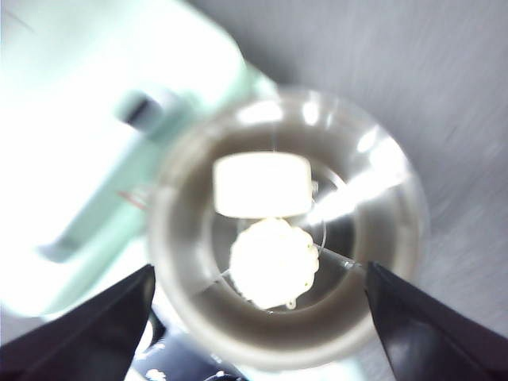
Can I get the width of the smooth block?
a) 2.5 cm
b) 4.1 cm
c) 1.6 cm
d) 1.0 cm
-> b)
Compute the real length of the smooth block.
a) 30.3 cm
b) 13.8 cm
c) 6.3 cm
d) 2.9 cm
-> c)
Report the depth value at the smooth block.
a) 15.2 cm
b) 21.3 cm
c) 29.9 cm
-> b)
